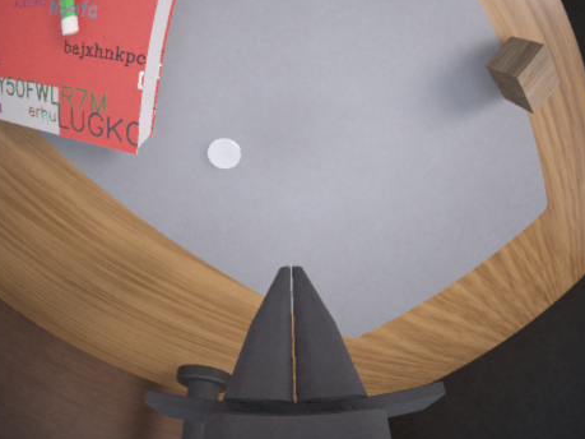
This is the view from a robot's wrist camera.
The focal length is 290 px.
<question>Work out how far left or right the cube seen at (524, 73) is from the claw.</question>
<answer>Right by 13.7 cm.</answer>
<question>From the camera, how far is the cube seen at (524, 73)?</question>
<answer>12.1 cm.</answer>
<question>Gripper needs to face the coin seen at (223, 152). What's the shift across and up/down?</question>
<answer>Left by 4.1 cm, then up by 4.2 cm.</answer>
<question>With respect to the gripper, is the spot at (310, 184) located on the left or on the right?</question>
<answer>Right.</answer>
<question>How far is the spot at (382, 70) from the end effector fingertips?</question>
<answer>12.3 cm.</answer>
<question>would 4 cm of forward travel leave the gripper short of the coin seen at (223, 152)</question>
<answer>Yes.</answer>
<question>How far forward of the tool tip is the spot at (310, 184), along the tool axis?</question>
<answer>5.9 cm.</answer>
